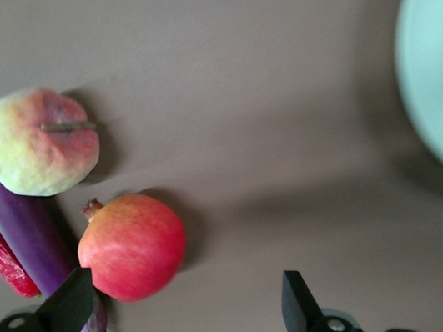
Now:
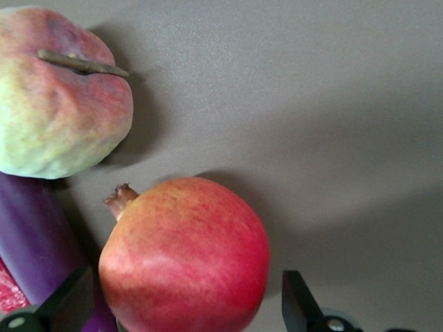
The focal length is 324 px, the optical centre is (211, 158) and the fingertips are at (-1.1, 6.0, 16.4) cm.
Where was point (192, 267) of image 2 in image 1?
[131, 250]
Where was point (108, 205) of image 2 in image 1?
[83, 212]
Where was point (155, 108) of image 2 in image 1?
[115, 145]
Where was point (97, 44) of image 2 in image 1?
[74, 108]
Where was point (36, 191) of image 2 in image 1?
[33, 200]
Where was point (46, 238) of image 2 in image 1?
[40, 232]
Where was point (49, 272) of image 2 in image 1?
[43, 255]
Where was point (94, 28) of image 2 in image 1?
[72, 90]
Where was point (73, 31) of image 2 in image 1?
[60, 103]
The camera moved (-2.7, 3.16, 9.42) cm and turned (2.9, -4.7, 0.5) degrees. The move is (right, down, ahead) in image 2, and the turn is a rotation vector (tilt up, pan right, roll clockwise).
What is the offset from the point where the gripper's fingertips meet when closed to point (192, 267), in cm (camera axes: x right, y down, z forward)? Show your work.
In image 1: (131, 250)
Lens distortion: small
With the camera's turn undone = (131, 250) rotated by (-2.9, 4.7, -0.5) degrees = (159, 267)
Parallax in x = 159 - 192 = -33 px
Pixels from centre = 159 - 211 = -52 px
Depth = (focal length * move right - pixels from centre * move ahead) / parallax = (324 * (-2.7) - (-52) * 9.42) / (-33) = (-874.8 - (-489.84)) / (-33) = -384.96 / (-33) = 11.7 cm
Right of the camera = (x - centre x) * depth / focal length = (192 - 211) * 11.7 / 324 = -0.7 cm
Down from the camera = (y - centre y) * depth / focal length = (267 - 158) * 11.7 / 324 = 3.9 cm
Offset = (right, down, depth) - fingertips = (-0.7, 3.9, 11.7) - (-1.1, 6.0, 16.4) = (0.4, -2.1, -4.7) cm
Is that point where the fingertips would close? no
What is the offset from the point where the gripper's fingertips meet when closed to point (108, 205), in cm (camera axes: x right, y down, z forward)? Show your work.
In image 1: (83, 212)
Lens distortion: small
With the camera's turn undone = (83, 212) rotated by (-2.9, 4.7, -0.5) degrees = (112, 228)
Parallax in y = 228 - 205 = 23 px
Pixels from centre = 228 - 158 = 70 px
Depth = (focal length * move down - pixels from centre * move ahead) / parallax = (324 * 3.16 - 70 * 9.42) / 23 = (1023.84 - 659.4) / 23 = 364.44 / 23 = 15.8 cm
Right of the camera = (x - centre x) * depth / focal length = (108 - 211) * 15.8 / 324 = -5.0 cm
Down from the camera = (y - centre y) * depth / focal length = (205 - 158) * 15.8 / 324 = 2.3 cm
Offset = (right, down, depth) - fingertips = (-5.0, 2.3, 15.8) - (-1.1, 6.0, 16.4) = (-3.9, -3.7, -0.6) cm
Is that point where the fingertips would close? no
